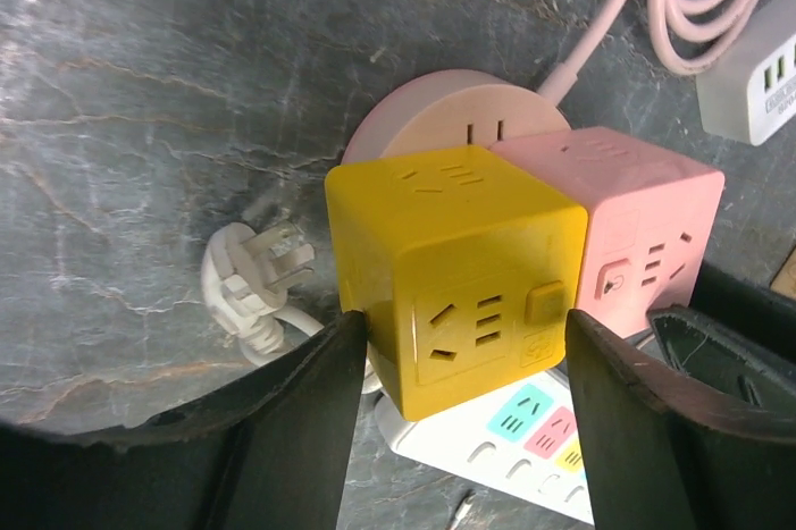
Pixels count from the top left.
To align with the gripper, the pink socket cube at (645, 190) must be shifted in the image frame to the left.
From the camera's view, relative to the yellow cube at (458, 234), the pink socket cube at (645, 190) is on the right.
